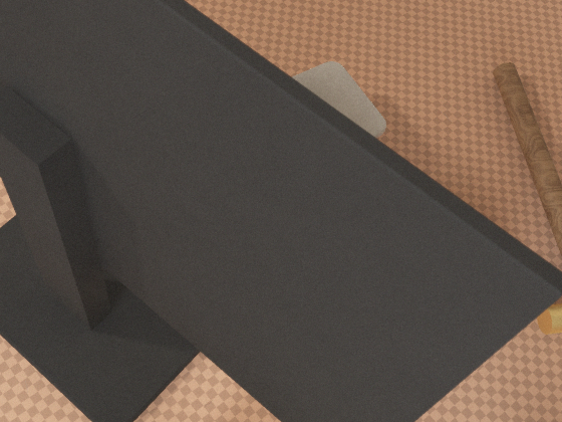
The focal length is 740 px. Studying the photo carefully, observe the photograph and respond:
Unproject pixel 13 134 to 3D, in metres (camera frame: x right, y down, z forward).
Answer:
(-0.153, -0.044, 0.418)

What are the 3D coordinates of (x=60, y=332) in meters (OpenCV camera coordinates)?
(-0.194, 0.107, 0.640)

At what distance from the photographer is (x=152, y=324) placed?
654mm

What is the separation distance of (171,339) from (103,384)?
6.9 centimetres

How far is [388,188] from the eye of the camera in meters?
0.25

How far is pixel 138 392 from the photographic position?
2.042 feet

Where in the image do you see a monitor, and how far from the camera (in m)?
[184, 196], 0.371 m

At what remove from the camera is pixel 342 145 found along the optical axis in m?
0.25

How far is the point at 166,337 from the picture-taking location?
649mm

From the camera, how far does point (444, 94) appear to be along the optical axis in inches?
32.87

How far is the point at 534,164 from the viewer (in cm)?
77.8

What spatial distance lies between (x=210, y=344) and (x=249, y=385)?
41mm

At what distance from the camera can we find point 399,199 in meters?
0.25
